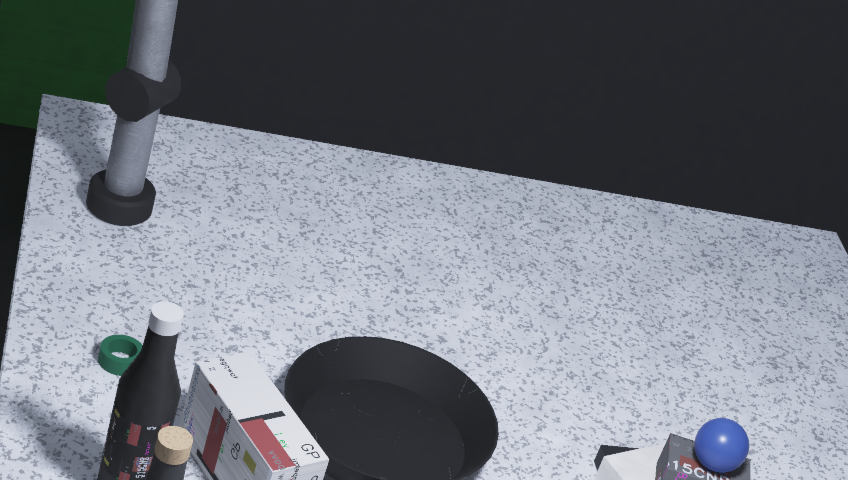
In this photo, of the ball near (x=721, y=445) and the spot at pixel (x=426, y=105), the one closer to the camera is the ball near (x=721, y=445).
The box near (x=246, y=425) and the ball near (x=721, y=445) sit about 0.49 m from each other.
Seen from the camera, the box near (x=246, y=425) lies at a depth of 1.69 m.
